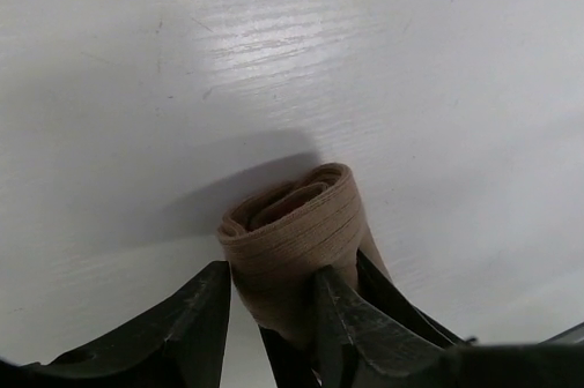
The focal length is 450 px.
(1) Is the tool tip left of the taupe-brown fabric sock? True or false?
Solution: True.
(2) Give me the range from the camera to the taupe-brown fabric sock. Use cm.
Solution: Around 13.7 centimeters.
